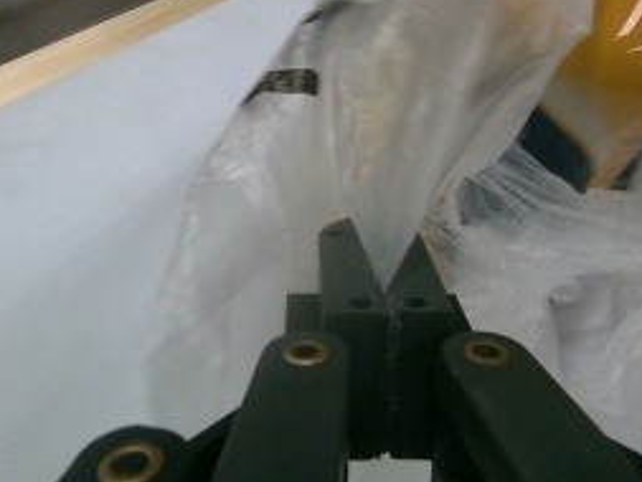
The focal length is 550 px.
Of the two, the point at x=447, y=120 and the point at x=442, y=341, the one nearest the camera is the point at x=442, y=341.
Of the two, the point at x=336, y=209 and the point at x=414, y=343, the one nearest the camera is the point at x=414, y=343.
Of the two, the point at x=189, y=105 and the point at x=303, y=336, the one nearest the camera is the point at x=303, y=336.
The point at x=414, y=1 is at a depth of 0.132 m.
